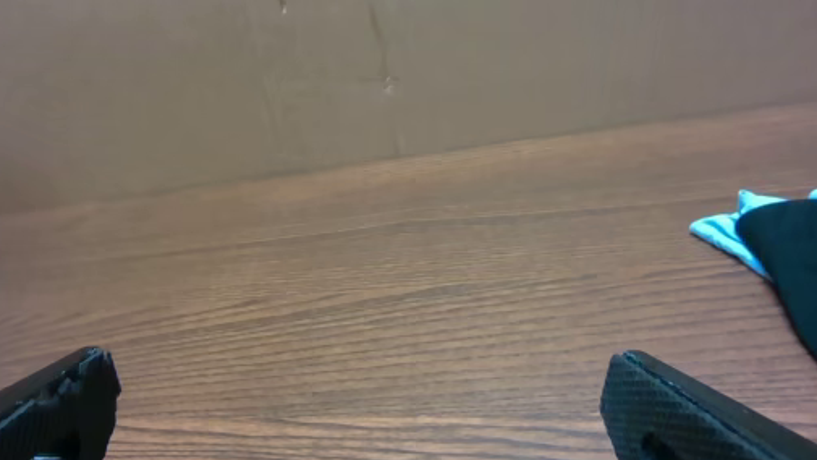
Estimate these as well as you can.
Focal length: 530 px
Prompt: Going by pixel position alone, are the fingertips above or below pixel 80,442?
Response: Above.

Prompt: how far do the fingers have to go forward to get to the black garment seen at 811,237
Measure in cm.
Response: ~21.3cm.

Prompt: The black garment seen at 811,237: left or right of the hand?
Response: Right.

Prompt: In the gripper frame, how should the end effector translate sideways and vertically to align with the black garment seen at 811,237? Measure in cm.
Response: Right 28.2cm and down 9.4cm.

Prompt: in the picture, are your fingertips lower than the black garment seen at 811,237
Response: Yes.

